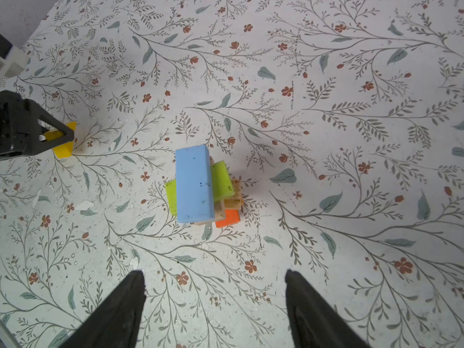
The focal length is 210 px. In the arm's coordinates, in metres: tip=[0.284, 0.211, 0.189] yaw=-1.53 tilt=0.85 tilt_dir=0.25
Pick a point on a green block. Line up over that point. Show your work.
Green block: at (222, 180)
Going straight down, the gripper lands at: (245, 261)
Error right in the picture: about -0.008 m
Error up in the picture: about 0.067 m
Picture right, in the arm's axes = (cos(yaw), sin(yaw)) = (cos(-1.53), sin(-1.53)) = (0.041, -0.999)
Picture up, in the arm's axes = (-sin(yaw), cos(yaw)) = (0.999, 0.041)
Move = error right * picture right + error up * picture up = -0.008 * (0.041, -0.999) + 0.067 * (0.999, 0.041) = (0.067, 0.011) m
Goal = tip + move = (0.284, 0.211) + (0.067, 0.011) = (0.351, 0.222) m
Length of the move = sqrt(0.067^2 + 0.011^2) = 0.068 m
Already lined up (within 0.02 m)? 0.068 >= 0.02, so no
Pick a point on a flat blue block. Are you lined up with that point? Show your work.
Flat blue block: at (193, 183)
Going straight down, the gripper lands at: (245, 261)
Error right in the picture: about -0.029 m
Error up in the picture: about 0.062 m
Picture right, in the arm's axes = (cos(yaw), sin(yaw)) = (cos(-1.53), sin(-1.53)) = (0.041, -0.999)
Picture up, in the arm's axes = (-sin(yaw), cos(yaw)) = (0.999, 0.041)
Move = error right * picture right + error up * picture up = -0.029 * (0.041, -0.999) + 0.062 * (0.999, 0.041) = (0.061, 0.032) m
Goal = tip + move = (0.284, 0.211) + (0.061, 0.032) = (0.345, 0.243) m
Length of the move = sqrt(0.061^2 + 0.032^2) = 0.069 m
Lined up (within 0.02 m)? 0.069 >= 0.02, so no
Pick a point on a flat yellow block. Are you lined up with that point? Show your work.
Flat yellow block: at (64, 152)
Going straight down, the gripper lands at: (245, 261)
Error right in the picture: about -0.284 m
Error up in the picture: about 0.156 m
Picture right, in the arm's axes = (cos(yaw), sin(yaw)) = (cos(-1.53), sin(-1.53)) = (0.041, -0.999)
Picture up, in the arm's axes = (-sin(yaw), cos(yaw)) = (0.999, 0.041)
Move = error right * picture right + error up * picture up = -0.284 * (0.041, -0.999) + 0.156 * (0.999, 0.041) = (0.144, 0.290) m
Goal = tip + move = (0.284, 0.211) + (0.144, 0.290) = (0.428, 0.501) m
Length of the move = sqrt(0.144^2 + 0.290^2) = 0.324 m
Lined up (within 0.02 m)? 0.324 >= 0.02, so no
